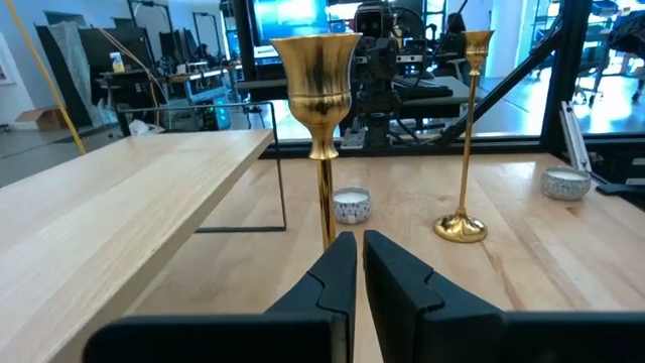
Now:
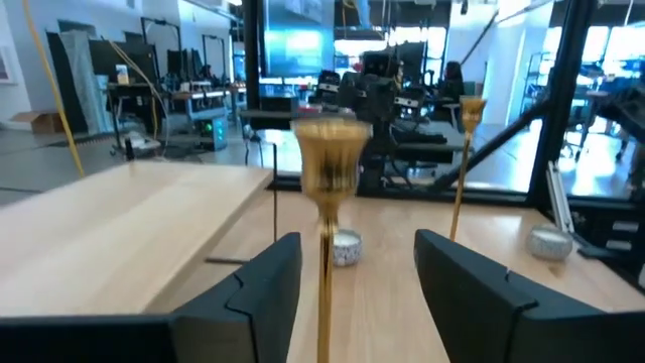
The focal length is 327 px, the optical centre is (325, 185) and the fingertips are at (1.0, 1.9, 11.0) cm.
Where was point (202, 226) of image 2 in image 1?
[201, 185]
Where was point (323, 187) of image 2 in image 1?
[312, 103]
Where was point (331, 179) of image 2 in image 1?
[320, 90]
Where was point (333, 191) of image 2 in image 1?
[324, 108]
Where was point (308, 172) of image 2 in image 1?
[294, 83]
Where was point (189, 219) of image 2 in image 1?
[189, 180]
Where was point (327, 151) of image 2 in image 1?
[313, 52]
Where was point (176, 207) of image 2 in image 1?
[175, 171]
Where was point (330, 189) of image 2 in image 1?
[320, 106]
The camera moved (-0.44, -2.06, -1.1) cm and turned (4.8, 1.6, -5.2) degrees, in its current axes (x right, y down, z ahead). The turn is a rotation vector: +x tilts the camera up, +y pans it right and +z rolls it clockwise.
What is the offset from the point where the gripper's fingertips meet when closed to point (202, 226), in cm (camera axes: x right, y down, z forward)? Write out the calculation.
In image 1: (201, 185)
Lens distortion: small
Without the rotation = (201, 185) rotated by (-4.8, -1.6, 5.2) degrees = (189, 201)
Disparity in y = 201 - 226 = -25 px
Pixels from centre = 201 - 185 = 16 px
Depth = (focal length * move down - pixels from centre * move ahead) / disparity = (327 * (-2.06) - 16 * (-1.1)) / (-25) = (-673.62 - (-17.6)) / (-25) = -656.02 / (-25) = 26.2 cm
Right of the camera = (x - centre x) * depth / focal length = (202 - 325) * 26.2 / 327 = -9.9 cm
Down from the camera = (y - centre y) * depth / focal length = (226 - 185) * 26.2 / 327 = 3.3 cm
Offset = (right, down, depth) - fingertips = (-9.9, 3.3, 26.2) - (1.0, 1.9, 11.0) = (-10.9, 1.4, 15.2) cm
If I closed now, would that point be between the fingertips? no
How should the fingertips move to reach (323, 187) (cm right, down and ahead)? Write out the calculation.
In image 1: (312, 103)
Lens distortion: small
Without the rotation = (312, 103) rotated by (-4.8, -1.6, 5.2) degrees = (309, 130)
Disparity in y = 130 - 187 = -57 px
Pixels from centre = 130 - 185 = -55 px
Depth = (focal length * move down - pixels from centre * move ahead) / disparity = (327 * (-2.06) - (-55) * (-1.1)) / (-57) = (-673.62 - 60.5) / (-57) = -734.12 / (-57) = 12.9 cm
Right of the camera = (x - centre x) * depth / focal length = (323 - 325) * 12.9 / 327 = -0.1 cm
Down from the camera = (y - centre y) * depth / focal length = (187 - 185) * 12.9 / 327 = 0.1 cm
Offset = (right, down, depth) - fingertips = (-0.1, 0.1, 12.9) - (1.0, 1.9, 11.0) = (-1.1, -1.8, 1.9) cm
If I closed now, would that point be between the fingertips? no
